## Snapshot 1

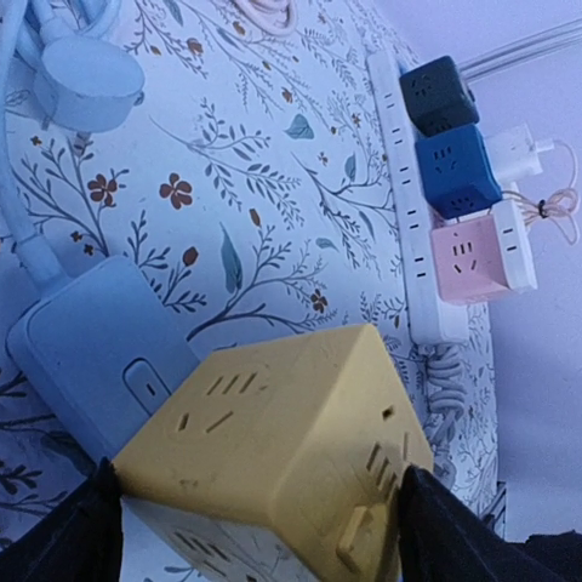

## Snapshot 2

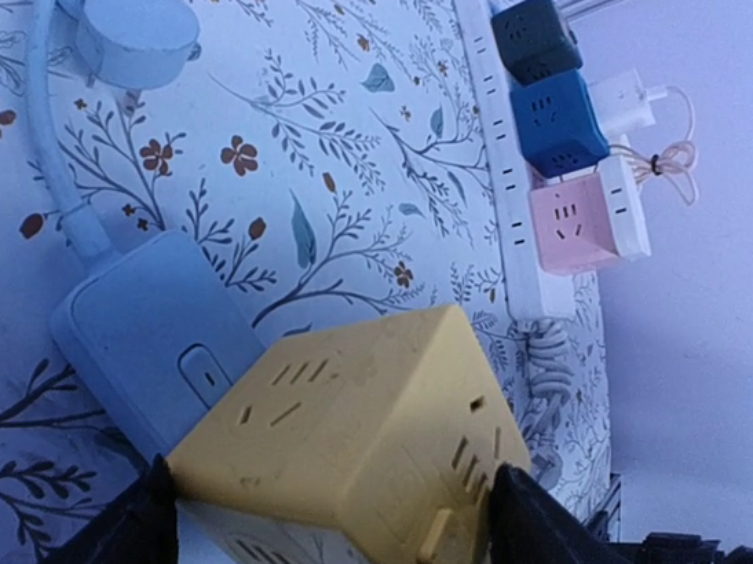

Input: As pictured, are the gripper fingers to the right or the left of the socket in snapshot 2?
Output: Left.
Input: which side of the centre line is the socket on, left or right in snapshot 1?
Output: Right.
